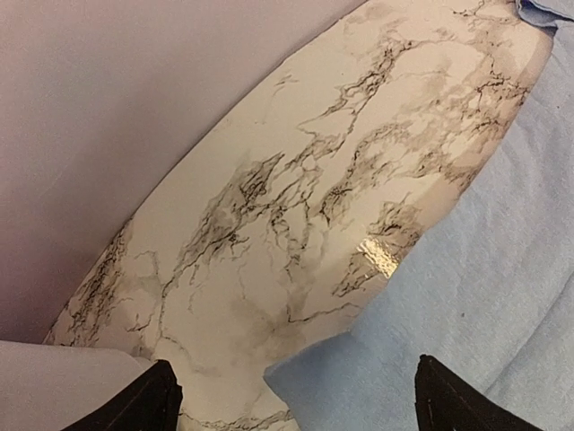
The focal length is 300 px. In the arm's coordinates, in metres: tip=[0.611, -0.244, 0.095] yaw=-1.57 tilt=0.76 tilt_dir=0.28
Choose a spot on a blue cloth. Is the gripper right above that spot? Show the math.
Blue cloth: at (479, 298)
Going straight down, the gripper lands at: (331, 349)
Offset right in the image ≈ 0.089 m
Offset up in the image ≈ 0.022 m
Image right, in the arm's axes = (cos(yaw), sin(yaw)) = (cos(-1.57), sin(-1.57)) = (0.001, -1.000)
Image up, in the arm's axes = (-sin(yaw), cos(yaw)) = (1.000, 0.001)
Move = offset right × image right + offset up × image up = 0.089 × (0.001, -1.000) + 0.022 × (1.000, 0.001) = (0.022, -0.089) m
Target = tip + move = (0.611, -0.244) + (0.022, -0.089) = (0.633, -0.333) m
Distance to move = √(0.022² + (-0.089)²) = 0.092 m
Lined up (within 0.02 m)? 0.092 ≥ 0.02, so no
